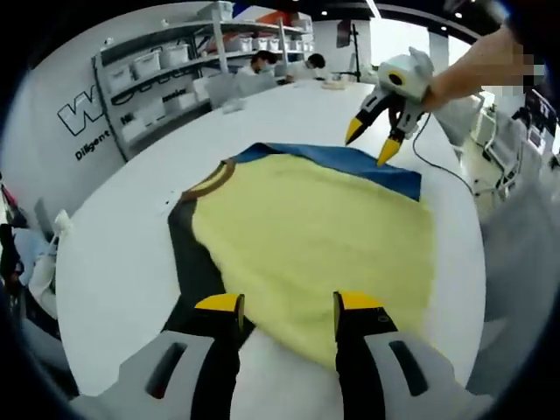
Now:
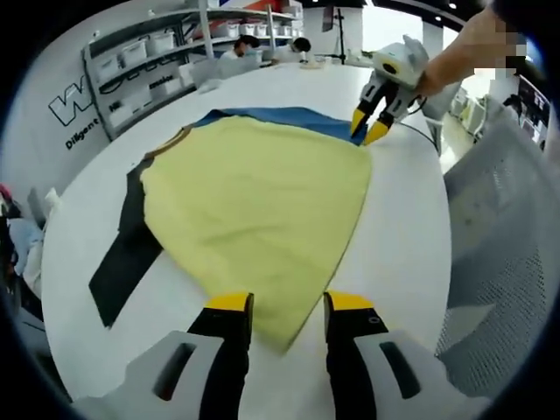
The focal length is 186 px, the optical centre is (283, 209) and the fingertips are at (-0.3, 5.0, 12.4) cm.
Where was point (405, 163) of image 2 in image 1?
[445, 207]
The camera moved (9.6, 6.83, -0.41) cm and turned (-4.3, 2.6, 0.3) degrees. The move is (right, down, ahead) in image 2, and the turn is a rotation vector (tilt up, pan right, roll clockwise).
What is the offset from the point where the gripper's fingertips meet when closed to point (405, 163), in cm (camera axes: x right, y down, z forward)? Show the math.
Match in image 1: (445, 207)
Lens distortion: too large to triangulate
Depth by eye ≈ 24.0 cm
Right of the camera ≈ 19.1 cm
Down from the camera ≈ -7.3 cm
From the fingertips = (right, down, depth) - fingertips = (19.1, -7.3, 24.0) - (-0.3, 5.0, 12.4) = (19.4, -12.3, 11.6) cm
If I closed now, would that point be between the fingertips? no
